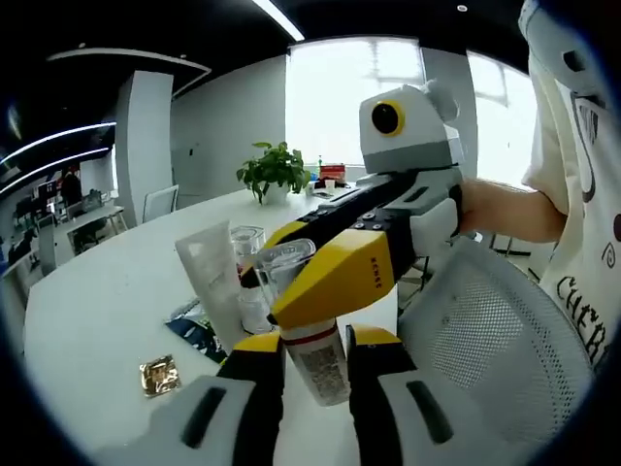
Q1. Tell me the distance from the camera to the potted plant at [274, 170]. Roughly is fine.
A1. Approx. 95 cm.

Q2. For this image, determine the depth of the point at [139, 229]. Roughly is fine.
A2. Approx. 72 cm.

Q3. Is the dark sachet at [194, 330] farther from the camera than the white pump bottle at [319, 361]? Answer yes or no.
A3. Yes.

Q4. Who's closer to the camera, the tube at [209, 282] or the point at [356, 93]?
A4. The tube at [209, 282].

